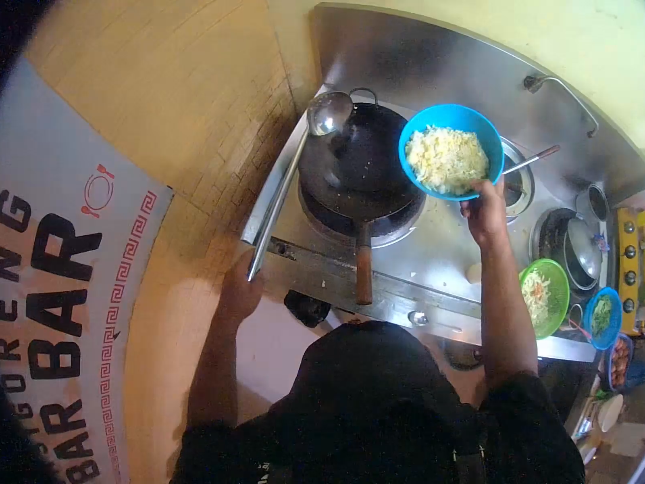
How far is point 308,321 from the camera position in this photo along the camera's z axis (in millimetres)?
1151

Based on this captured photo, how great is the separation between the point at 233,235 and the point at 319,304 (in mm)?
496

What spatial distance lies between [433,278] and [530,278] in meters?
0.33

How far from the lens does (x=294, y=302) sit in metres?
1.14

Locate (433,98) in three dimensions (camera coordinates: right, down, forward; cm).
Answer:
(39.4, -53.3, 73.9)

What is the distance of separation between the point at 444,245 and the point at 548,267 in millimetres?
349

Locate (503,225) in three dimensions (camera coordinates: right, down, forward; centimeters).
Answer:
(26.9, -2.5, 30.0)

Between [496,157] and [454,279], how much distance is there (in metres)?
0.42

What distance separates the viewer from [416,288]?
25.35 inches

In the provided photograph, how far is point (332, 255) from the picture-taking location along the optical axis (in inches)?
27.53

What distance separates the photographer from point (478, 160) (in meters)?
0.35

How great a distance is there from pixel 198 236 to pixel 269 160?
0.51 meters

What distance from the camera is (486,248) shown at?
0.33 meters

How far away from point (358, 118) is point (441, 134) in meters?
0.36

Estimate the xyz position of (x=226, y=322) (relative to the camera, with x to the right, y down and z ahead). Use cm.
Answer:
(-17.2, 14.0, 40.0)

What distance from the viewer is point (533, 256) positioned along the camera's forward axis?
578 mm

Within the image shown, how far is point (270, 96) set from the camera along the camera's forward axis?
887 mm

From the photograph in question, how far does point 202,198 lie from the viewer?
0.80 m
